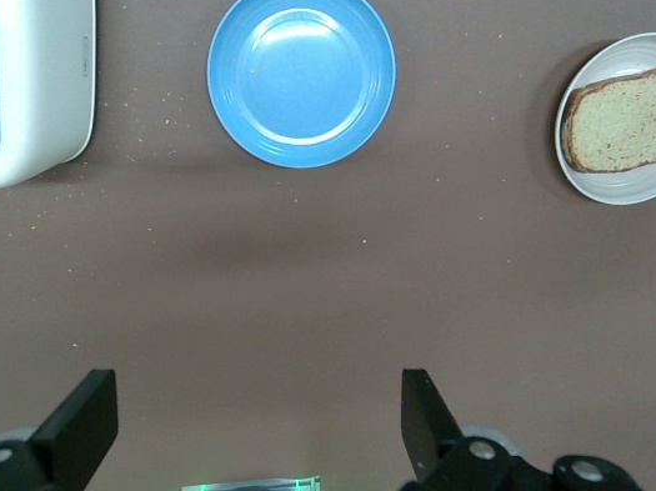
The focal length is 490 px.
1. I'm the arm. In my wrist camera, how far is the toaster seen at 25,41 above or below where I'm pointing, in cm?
up: 16.0
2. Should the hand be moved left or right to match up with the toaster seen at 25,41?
left
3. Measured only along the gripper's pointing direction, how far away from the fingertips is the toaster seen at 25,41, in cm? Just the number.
20.7
